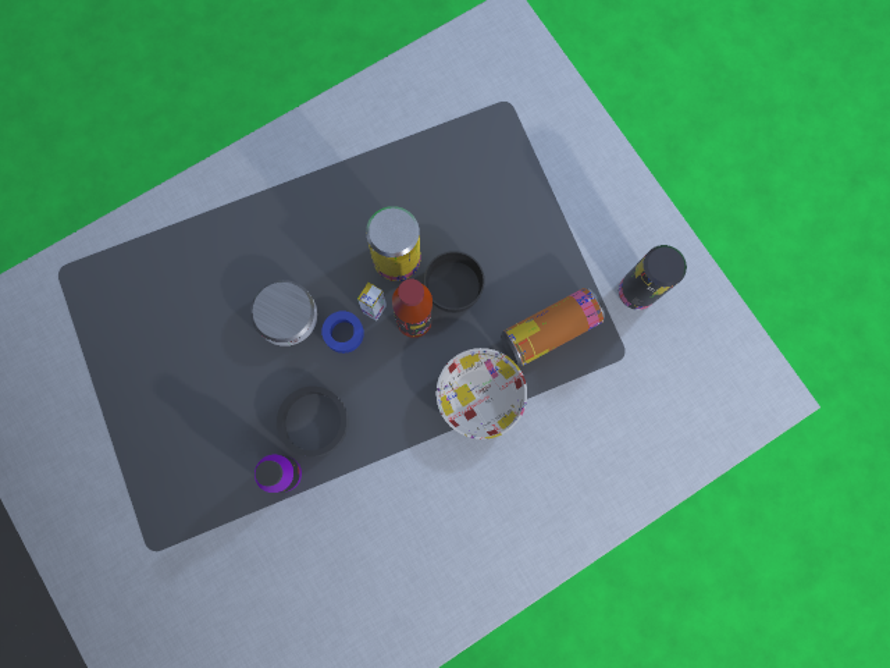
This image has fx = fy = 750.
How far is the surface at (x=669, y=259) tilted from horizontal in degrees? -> 0
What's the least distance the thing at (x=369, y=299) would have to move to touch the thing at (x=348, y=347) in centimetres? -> 1.1
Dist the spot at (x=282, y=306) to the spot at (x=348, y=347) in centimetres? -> 10.1
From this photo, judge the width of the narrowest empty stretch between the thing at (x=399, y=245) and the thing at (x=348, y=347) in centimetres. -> 6.7
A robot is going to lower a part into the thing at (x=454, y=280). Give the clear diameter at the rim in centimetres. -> 7.7
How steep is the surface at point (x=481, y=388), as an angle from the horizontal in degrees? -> 0
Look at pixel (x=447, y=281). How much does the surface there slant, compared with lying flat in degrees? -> 0
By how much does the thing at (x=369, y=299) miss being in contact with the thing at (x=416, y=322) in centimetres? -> 1.8
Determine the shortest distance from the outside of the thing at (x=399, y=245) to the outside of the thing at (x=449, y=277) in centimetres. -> 1.4
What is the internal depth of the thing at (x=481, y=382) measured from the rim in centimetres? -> 3.6
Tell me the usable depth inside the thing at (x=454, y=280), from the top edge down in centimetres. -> 3.2
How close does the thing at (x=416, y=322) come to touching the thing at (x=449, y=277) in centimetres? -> 0.6
